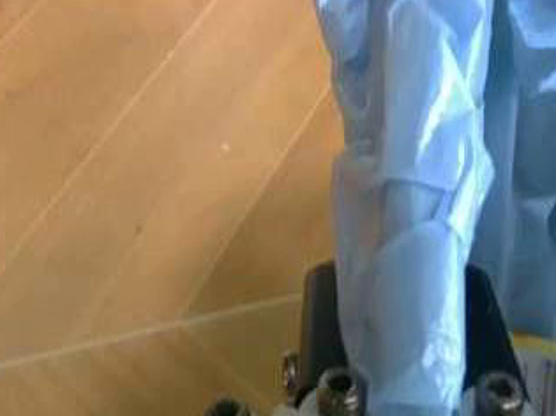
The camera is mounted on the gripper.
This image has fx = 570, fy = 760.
I want to know how far the spot at pixel 255,212 is from the camera.
(A) 29.9 cm
(B) 48.8 cm
(C) 18.3 cm
Answer:
B
Would the spot at pixel 212,9 be farther from the viewpoint than the spot at pixel 233,214?
(A) Yes
(B) No
Answer:
A
Quick one: depth of the spot at pixel 150,156?
(A) 77.2 cm
(B) 51.6 cm
Answer:
B
